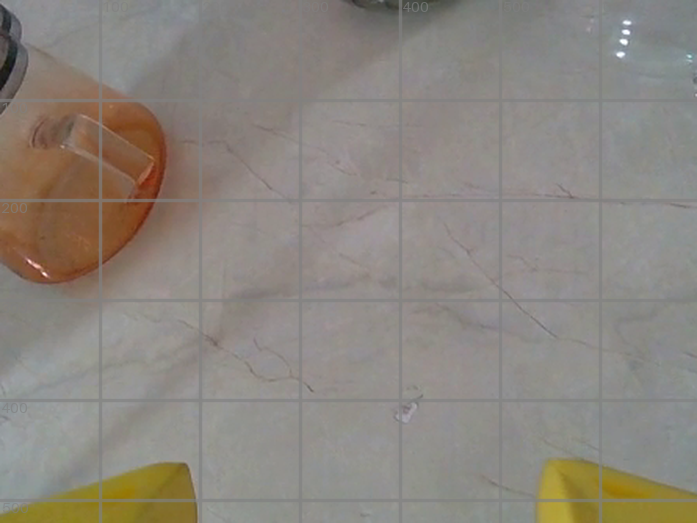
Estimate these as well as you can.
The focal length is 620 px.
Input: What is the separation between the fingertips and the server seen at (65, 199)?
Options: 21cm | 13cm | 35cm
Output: 21cm
